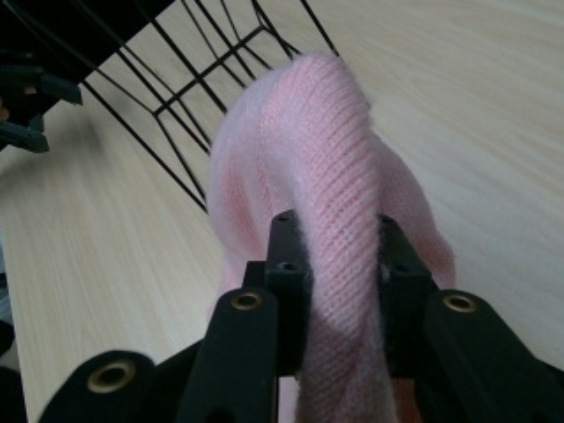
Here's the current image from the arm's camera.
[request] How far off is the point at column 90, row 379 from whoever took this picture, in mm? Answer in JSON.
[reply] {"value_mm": 56}
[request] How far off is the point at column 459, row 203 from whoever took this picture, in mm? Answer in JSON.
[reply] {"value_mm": 251}
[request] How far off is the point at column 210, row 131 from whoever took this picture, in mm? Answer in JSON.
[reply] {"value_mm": 383}
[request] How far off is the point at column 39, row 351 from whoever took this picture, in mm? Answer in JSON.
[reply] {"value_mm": 341}
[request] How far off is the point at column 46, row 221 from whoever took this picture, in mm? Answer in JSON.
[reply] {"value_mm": 423}
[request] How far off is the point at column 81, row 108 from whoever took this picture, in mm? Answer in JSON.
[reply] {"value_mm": 505}
